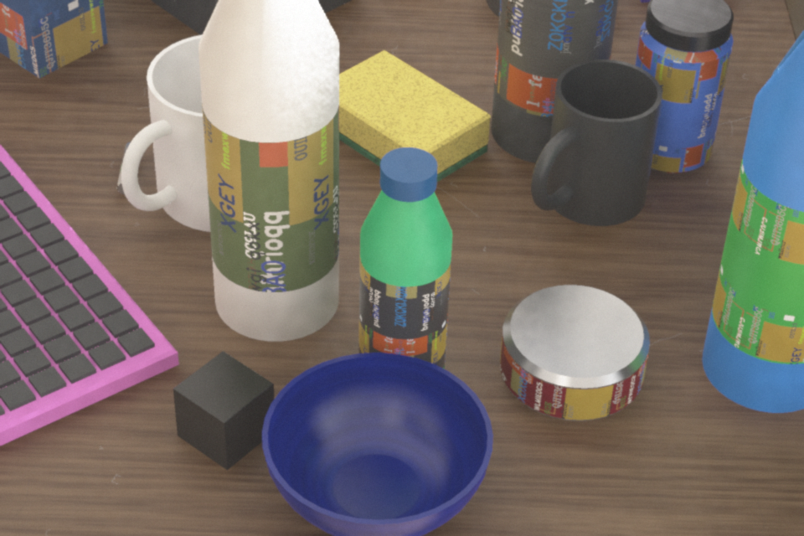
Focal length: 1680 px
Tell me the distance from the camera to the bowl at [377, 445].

roughly 37.1 in

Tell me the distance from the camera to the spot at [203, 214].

roughly 42.2 in

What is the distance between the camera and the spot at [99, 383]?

roughly 37.7 in

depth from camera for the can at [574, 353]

roughly 37.7 in

